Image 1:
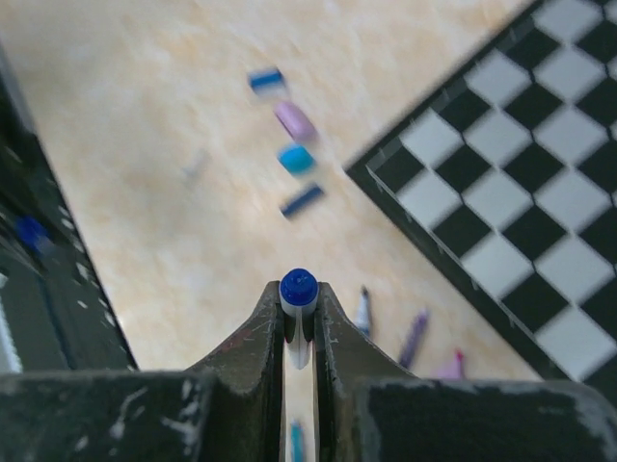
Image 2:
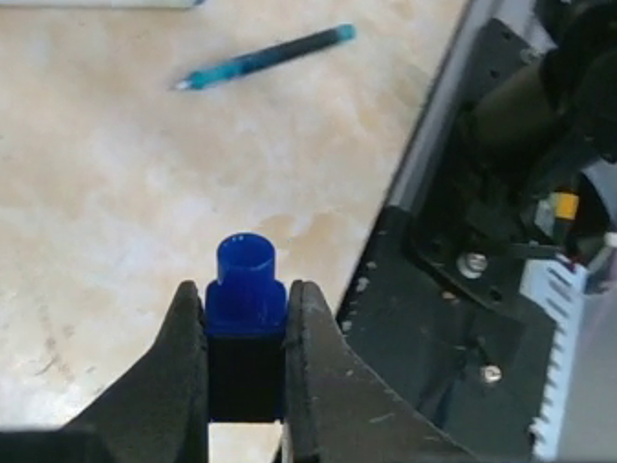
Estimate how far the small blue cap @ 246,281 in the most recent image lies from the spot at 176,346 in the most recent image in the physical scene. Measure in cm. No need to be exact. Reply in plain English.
Close to 2 centimetres.
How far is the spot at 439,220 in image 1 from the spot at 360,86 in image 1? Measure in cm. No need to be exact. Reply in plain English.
Close to 16 centimetres.
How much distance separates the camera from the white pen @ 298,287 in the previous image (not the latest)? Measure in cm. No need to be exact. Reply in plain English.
About 12 centimetres.
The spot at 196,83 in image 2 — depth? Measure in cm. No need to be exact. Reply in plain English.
Roughly 35 centimetres.
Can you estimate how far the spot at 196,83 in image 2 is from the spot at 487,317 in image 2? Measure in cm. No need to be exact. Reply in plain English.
Just about 18 centimetres.
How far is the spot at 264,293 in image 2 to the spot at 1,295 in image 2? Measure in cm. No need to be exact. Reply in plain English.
18 centimetres or so.
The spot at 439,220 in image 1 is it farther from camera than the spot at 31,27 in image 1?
No.
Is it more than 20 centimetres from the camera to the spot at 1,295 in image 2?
Yes.
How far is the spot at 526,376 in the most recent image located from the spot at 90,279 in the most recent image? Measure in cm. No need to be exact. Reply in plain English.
The distance is about 22 centimetres.
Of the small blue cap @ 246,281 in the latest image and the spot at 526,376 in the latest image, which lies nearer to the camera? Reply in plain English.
The nearer one is the small blue cap @ 246,281 in the latest image.
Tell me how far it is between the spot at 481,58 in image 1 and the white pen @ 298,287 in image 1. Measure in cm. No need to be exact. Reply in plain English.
It comes to 31 centimetres.
